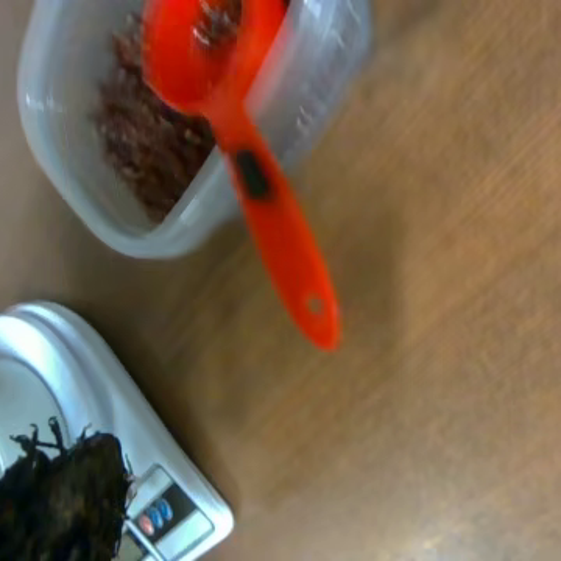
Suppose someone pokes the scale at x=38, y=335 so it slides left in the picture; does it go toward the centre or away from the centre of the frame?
Away from the centre.
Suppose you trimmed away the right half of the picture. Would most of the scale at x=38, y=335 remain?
Yes.
